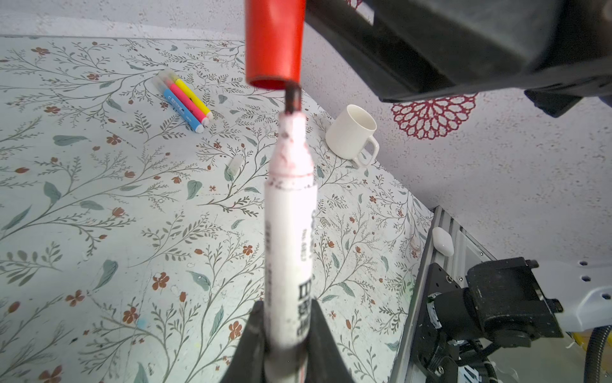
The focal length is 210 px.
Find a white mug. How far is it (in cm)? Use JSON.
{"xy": [349, 133], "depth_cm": 46.6}
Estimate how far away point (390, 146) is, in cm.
60.2
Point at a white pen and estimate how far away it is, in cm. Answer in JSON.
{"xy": [290, 196], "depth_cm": 5.6}
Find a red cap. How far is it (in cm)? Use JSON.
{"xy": [275, 18], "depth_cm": 5.4}
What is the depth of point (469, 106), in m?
0.469
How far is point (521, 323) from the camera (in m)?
0.256
